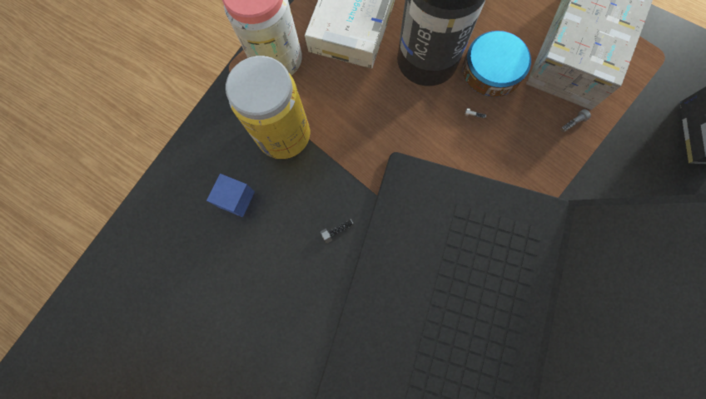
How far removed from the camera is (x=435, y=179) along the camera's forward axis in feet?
1.683

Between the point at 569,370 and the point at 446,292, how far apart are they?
0.150m

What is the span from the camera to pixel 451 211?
0.503 m

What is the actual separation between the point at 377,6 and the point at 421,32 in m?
0.124

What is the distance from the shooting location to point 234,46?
1.387m

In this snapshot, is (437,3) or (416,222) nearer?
(437,3)

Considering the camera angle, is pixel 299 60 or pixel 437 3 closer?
pixel 437 3

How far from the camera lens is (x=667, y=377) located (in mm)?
353

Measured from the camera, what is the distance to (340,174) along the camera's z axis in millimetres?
532

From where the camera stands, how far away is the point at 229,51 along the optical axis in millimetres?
1383

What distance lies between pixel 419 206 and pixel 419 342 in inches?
6.50

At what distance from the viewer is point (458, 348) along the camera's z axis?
465mm

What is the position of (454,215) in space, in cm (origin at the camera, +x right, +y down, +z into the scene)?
(13.0, 2.1, 50.0)

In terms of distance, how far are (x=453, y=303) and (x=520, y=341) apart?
0.289ft

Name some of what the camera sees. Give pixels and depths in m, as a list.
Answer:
- can [496,63]: 0.523 m
- cube [231,195]: 0.490 m
- bolt [335,231]: 0.504 m

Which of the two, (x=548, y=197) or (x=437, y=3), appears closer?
(x=437, y=3)

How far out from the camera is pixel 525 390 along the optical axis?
453mm

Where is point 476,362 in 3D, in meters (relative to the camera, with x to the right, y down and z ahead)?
(0.145, 0.191, 0.460)
